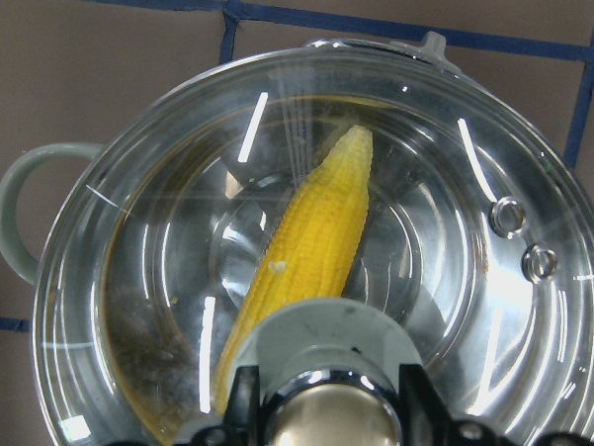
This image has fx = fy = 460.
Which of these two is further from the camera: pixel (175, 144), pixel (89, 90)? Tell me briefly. Looks like pixel (89, 90).
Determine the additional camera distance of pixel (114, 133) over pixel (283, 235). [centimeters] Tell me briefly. Looks like 7 centimetres.
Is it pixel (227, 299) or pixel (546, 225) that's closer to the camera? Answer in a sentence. It looks like pixel (546, 225) is nearer.
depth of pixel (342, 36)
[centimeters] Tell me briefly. 30 centimetres from the camera.
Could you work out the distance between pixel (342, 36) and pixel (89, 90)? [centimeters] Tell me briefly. roughly 17 centimetres
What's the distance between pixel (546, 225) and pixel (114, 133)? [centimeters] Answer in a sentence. It comes to 27 centimetres.
